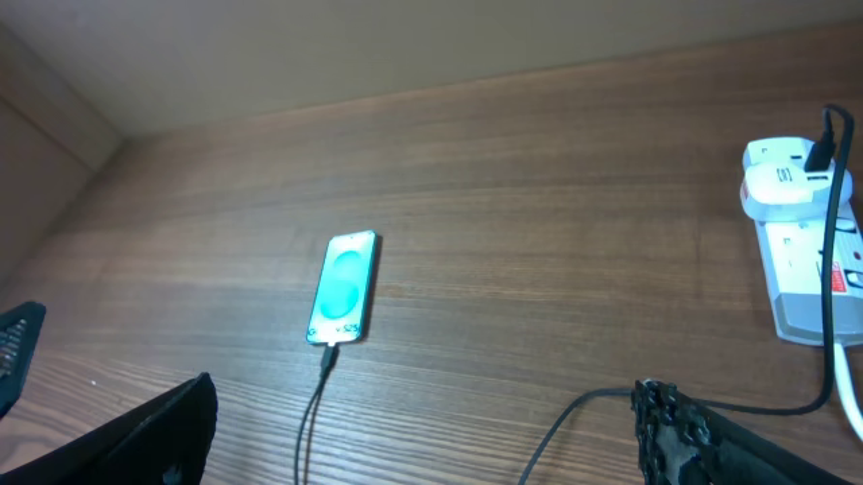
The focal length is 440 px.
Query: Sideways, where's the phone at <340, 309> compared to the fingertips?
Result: 0.100 meters left.
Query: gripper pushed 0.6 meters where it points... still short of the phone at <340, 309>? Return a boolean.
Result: False
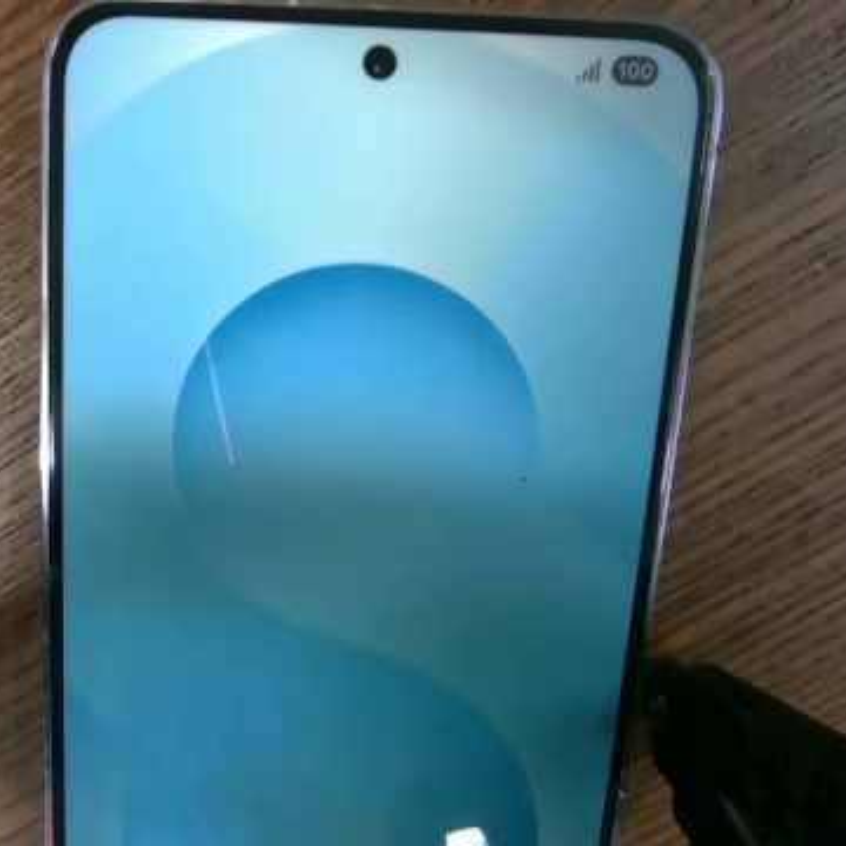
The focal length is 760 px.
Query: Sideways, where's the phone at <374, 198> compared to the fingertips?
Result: 0.007 meters right.
